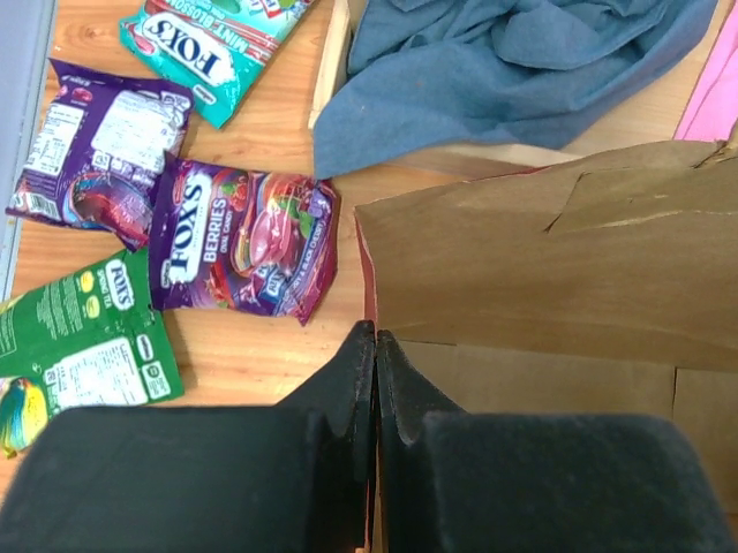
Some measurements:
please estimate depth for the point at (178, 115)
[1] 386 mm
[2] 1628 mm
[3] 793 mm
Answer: 1
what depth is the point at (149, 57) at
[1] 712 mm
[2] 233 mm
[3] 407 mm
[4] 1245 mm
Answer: 3
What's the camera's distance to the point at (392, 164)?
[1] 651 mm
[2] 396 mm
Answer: 2
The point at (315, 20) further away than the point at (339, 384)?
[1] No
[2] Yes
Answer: 2
